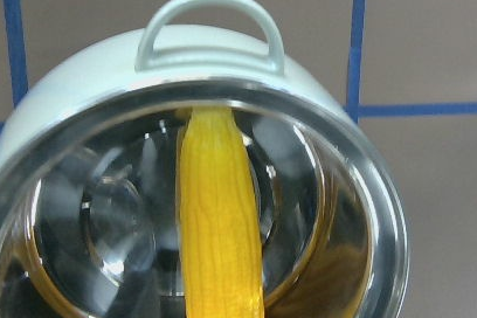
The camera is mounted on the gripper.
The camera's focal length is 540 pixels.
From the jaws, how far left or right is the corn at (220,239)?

4.5 cm left

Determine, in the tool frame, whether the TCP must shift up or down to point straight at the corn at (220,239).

down

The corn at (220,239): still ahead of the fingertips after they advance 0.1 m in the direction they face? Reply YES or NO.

YES

